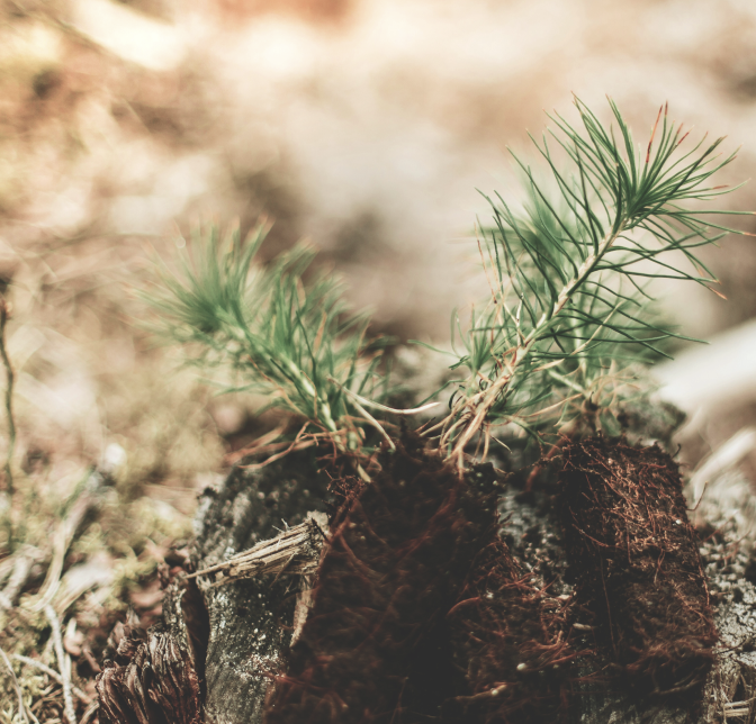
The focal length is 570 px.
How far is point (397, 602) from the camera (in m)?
0.114
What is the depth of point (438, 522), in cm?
11.8
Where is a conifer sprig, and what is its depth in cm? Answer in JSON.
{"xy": [583, 264], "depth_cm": 13.4}
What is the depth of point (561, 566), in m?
0.153
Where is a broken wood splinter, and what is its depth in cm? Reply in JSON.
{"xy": [276, 553], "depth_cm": 13.5}
